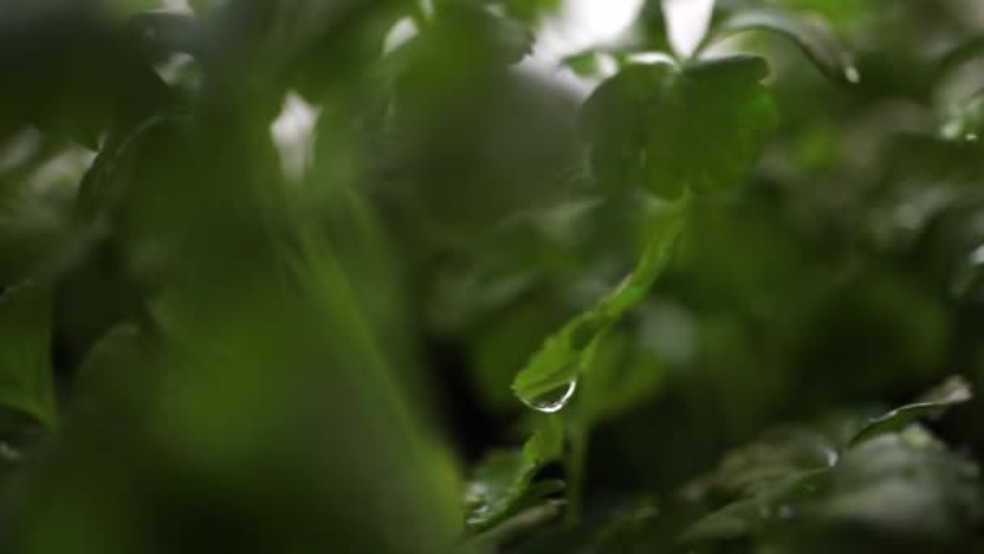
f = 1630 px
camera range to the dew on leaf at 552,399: 4.7 inches
